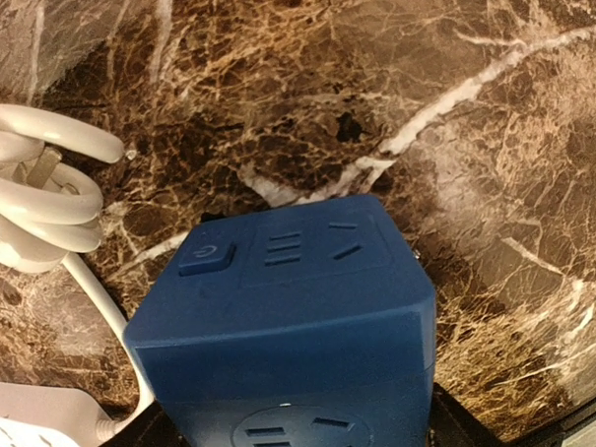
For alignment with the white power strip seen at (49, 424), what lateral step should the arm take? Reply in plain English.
The horizontal offset in the image from the tool tip to the white power strip seen at (49, 424) is 5.3 inches left.
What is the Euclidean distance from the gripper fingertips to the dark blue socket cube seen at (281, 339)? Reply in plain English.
Right now, the dark blue socket cube seen at (281, 339) is 2.0 inches from the gripper tips.
